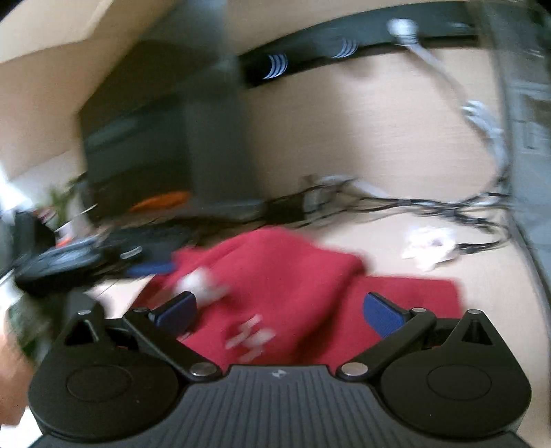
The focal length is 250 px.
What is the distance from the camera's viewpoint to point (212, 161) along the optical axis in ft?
1.179

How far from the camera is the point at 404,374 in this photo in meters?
0.051

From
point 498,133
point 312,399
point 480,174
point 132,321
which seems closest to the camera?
point 312,399

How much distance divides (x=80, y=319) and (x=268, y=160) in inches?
21.01

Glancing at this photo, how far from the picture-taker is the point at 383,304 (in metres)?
0.107

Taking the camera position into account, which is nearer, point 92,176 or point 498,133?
point 498,133

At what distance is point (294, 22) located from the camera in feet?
1.193

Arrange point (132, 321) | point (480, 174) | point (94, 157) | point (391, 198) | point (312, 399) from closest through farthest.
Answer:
point (312, 399)
point (132, 321)
point (480, 174)
point (391, 198)
point (94, 157)

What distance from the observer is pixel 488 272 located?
26.4 centimetres

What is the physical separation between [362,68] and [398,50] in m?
0.078

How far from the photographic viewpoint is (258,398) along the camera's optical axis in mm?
46

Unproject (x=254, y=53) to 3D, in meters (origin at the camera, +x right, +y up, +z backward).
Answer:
(-0.070, 0.376, -0.435)

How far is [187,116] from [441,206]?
18.65 inches

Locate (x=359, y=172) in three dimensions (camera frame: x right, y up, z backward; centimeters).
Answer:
(14.1, 12.1, -48.0)

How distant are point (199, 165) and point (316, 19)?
342mm

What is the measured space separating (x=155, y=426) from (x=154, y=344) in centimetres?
3.3

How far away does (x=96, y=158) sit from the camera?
1.995 feet

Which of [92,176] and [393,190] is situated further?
[92,176]

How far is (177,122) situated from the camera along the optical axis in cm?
36.7

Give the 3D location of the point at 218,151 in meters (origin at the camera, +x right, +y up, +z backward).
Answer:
(-0.100, 0.119, -0.346)

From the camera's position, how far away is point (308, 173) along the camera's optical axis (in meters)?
0.533

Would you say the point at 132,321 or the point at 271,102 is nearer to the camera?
the point at 132,321

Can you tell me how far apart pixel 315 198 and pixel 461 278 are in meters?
0.328
